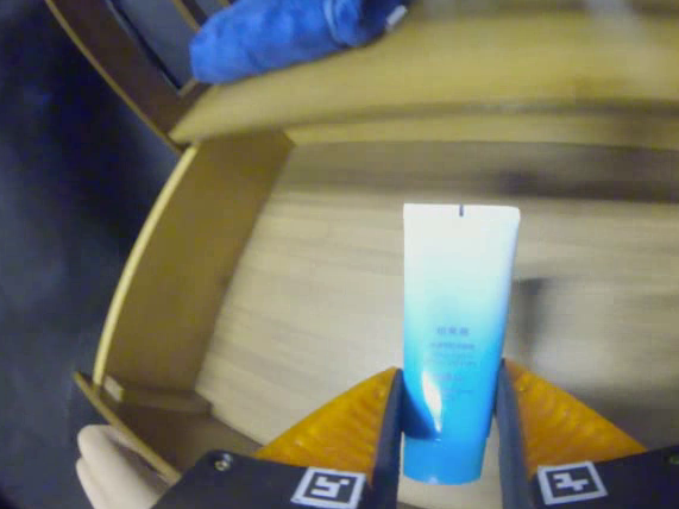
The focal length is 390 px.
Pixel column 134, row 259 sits 0.28m from the camera.
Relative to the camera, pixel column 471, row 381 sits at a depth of 0.12m.
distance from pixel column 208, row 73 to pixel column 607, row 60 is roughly 0.28m
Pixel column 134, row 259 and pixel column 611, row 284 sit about 0.35m from each other.
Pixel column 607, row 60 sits 0.13m from the camera.
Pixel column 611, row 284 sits 0.20m from the camera.
